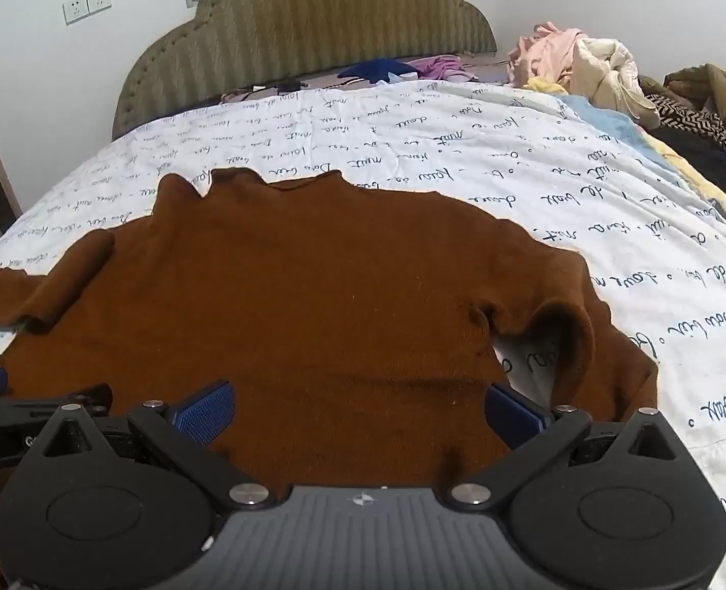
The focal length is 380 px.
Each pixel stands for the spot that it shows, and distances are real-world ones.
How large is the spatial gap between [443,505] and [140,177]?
602 mm

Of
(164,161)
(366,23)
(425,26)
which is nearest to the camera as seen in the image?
(164,161)

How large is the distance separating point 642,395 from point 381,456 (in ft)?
0.478

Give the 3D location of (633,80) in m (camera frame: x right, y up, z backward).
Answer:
(0.695, 0.550, -0.663)

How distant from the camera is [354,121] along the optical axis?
0.571m

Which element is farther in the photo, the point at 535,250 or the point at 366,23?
the point at 366,23

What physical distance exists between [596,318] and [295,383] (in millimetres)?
196

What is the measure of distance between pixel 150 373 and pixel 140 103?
1.211 meters

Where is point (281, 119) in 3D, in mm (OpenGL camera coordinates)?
(-148, 320, -626)

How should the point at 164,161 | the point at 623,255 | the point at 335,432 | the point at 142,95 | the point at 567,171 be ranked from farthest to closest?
the point at 142,95
the point at 164,161
the point at 567,171
the point at 623,255
the point at 335,432

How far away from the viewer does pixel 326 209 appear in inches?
14.08

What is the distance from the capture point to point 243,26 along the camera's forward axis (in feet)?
3.495

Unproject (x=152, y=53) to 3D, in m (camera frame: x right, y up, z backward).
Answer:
(-0.707, 0.814, -0.931)

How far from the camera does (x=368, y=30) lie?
4.476 feet

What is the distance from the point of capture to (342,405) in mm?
195

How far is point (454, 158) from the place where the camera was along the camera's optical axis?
0.436m

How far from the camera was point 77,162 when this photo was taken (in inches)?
38.16

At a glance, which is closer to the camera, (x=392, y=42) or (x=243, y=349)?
(x=243, y=349)

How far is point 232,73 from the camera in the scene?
1147 millimetres

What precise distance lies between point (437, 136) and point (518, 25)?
1.997 metres

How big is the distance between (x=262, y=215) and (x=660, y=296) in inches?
14.24

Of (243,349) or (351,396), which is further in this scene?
(243,349)

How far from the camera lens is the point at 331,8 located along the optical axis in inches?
47.77
